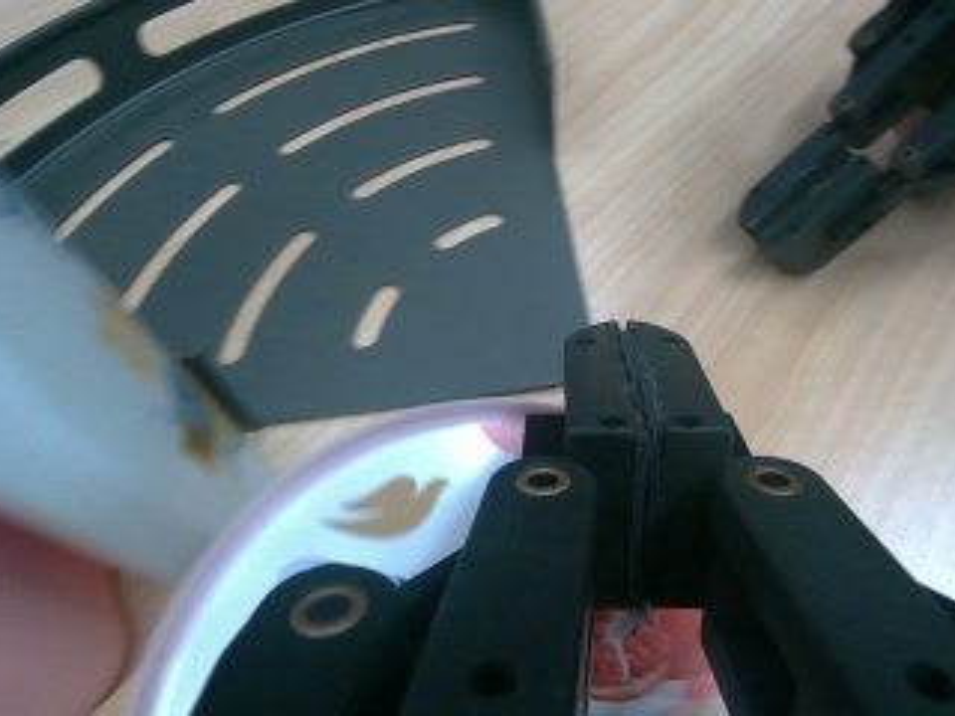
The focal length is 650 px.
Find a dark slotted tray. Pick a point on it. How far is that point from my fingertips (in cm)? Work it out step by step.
Where the fingertips would meet: pixel (616, 401), depth ≈ 11.4 cm
Dark slotted tray: pixel (317, 243), depth ≈ 22.2 cm
Forward = object depth − fingertip depth = 22.2 − 11.4 = 10.8 cm
Right of the fingertips ≈ -9.3 cm
Down from the fingertips ≈ -4.7 cm
Straight-line distance = √(forward² + right² + down²) = √(10.8² + (-9.3)² + (-4.7)²) = 15.0 cm
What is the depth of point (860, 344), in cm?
20.3
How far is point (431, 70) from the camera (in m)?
0.272
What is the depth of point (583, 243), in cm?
22.4
